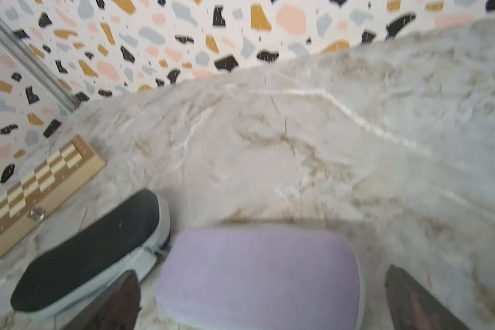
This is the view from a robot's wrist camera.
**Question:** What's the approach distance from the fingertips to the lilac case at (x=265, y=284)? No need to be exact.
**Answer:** Approximately 7 cm.

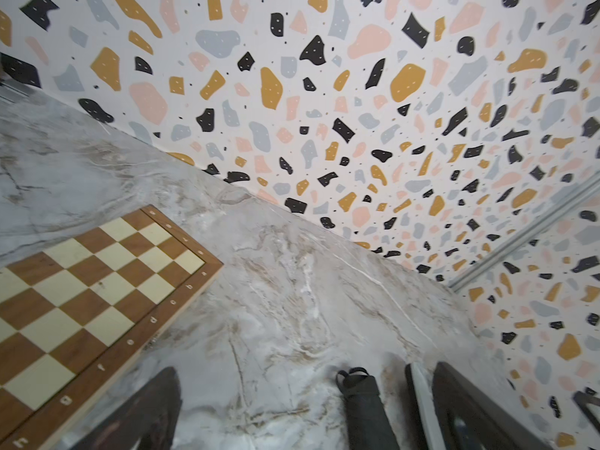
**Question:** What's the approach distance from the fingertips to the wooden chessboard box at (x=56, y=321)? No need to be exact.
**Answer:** Approximately 9 cm.

